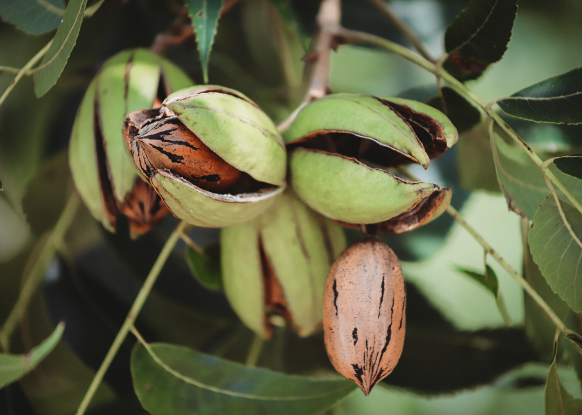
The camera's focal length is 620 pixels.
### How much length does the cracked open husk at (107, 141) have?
It's about 0.050 m long.

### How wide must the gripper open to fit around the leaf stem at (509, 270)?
I'd estimate 0.002 m.

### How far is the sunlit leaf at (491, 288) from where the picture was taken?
0.168 m.

